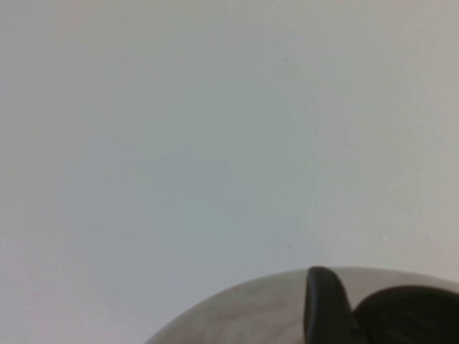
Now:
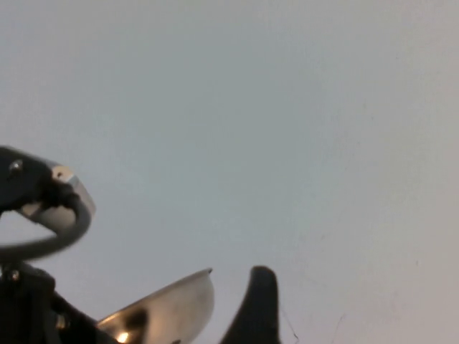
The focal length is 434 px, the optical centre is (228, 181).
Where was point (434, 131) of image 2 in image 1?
[345, 121]
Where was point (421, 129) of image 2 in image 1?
[333, 123]
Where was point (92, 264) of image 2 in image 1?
out of view
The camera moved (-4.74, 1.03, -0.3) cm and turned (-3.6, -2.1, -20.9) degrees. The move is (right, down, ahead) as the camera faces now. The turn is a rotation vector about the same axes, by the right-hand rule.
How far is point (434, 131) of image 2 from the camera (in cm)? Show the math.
Match in image 1: (345, 121)
Lens distortion: small
With the camera's turn undone = (345, 121) rotated by (3.6, 2.1, 20.9) degrees = (382, 142)
Disparity in x = 382 − 434 = -52 px
Pixels from centre = 382 − 228 = 154 px
Depth = (focal length × move right − pixels from centre × move ahead) ÷ disparity = (434 × (-4.74) − 154 × (-0.3)) ÷ (-52) = (-2057.16 − (-46.2)) ÷ (-52) = -2010.96 ÷ (-52) = 38.7 cm
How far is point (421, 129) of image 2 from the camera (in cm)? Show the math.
Match in image 1: (333, 123)
Lens distortion: small
With the camera's turn undone = (333, 123) rotated by (3.6, 2.1, 20.9) degrees = (370, 140)
Disparity in x = 370 − 421 = -51 px
Pixels from centre = 370 − 228 = 142 px
Depth = (focal length × move right − pixels from centre × move ahead) ÷ disparity = (434 × (-4.74) − 142 × (-0.3)) ÷ (-51) = (-2057.16 − (-42.6)) ÷ (-51) = -2014.56 ÷ (-51) = 39.5 cm
